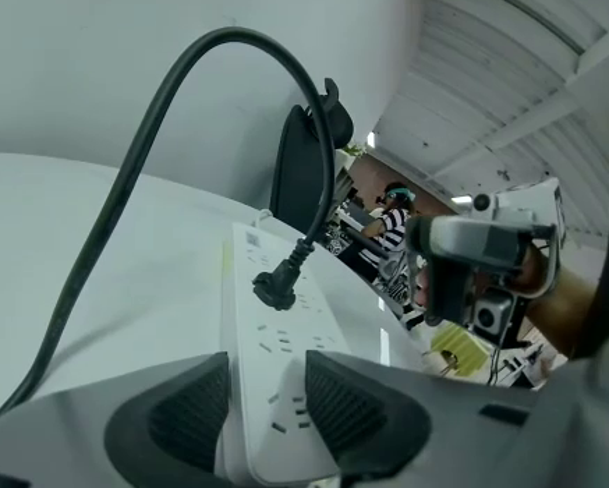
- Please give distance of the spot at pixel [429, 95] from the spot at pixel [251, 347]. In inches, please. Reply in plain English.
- The estimated distance from the spot at pixel [251, 347] to the spot at pixel [429, 95] is 138 inches.
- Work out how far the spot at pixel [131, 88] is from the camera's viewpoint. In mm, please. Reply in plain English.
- The spot at pixel [131, 88] is at a depth of 230 millimetres.
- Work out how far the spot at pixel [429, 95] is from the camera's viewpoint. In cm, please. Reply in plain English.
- The z-distance from the camera to the spot at pixel [429, 95] is 236 centimetres.
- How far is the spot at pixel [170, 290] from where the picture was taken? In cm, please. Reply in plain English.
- From where the picture was taken, the spot at pixel [170, 290] is about 14 centimetres away.
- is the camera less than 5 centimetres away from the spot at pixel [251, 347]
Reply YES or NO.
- NO.
